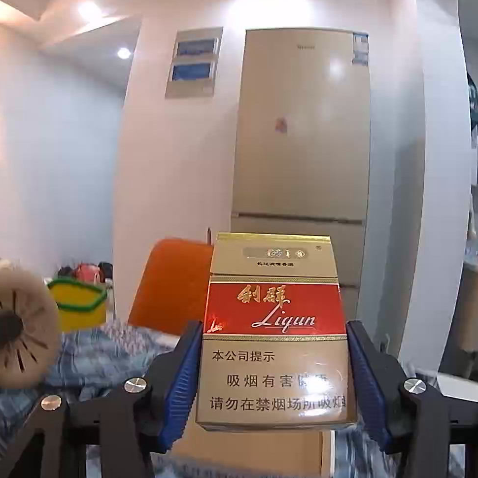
Question: Check whether the width of the box seen at <276, 348> is under 10 centimetres.
Answer: Yes

